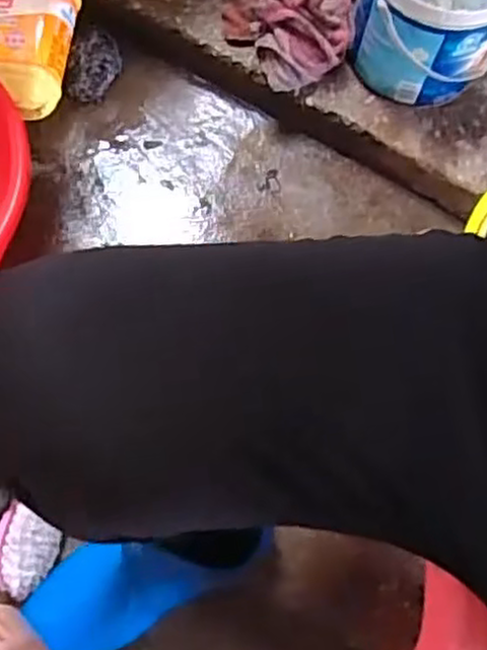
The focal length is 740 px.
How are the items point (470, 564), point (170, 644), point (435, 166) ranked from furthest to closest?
point (435, 166) → point (170, 644) → point (470, 564)

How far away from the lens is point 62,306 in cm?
37.9

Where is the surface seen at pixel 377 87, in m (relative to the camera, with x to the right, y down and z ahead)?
(0.157, -0.278, 0.840)

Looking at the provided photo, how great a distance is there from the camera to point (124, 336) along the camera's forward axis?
395 millimetres

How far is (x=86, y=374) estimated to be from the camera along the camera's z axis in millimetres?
388

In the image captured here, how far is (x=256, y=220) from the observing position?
2.768 ft

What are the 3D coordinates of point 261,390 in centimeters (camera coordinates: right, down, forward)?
(1.1, 3.7, 44.3)

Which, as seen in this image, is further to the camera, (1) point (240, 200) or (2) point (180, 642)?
(1) point (240, 200)

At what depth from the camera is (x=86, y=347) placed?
0.387 m

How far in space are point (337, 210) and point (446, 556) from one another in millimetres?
486

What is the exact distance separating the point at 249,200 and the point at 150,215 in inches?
4.55

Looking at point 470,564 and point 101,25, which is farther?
point 101,25

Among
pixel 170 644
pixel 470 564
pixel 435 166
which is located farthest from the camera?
pixel 435 166

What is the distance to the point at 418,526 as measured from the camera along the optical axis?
461mm

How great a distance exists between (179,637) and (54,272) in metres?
0.454

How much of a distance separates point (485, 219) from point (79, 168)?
1.532ft

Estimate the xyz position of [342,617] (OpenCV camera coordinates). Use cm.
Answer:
(9.1, 26.4, 71.8)

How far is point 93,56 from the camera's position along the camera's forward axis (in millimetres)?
880

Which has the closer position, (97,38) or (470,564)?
(470,564)

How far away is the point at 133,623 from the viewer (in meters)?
0.679

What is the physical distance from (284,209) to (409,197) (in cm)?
15.4

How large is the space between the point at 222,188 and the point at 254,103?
0.382ft

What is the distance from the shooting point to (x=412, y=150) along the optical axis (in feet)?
2.706
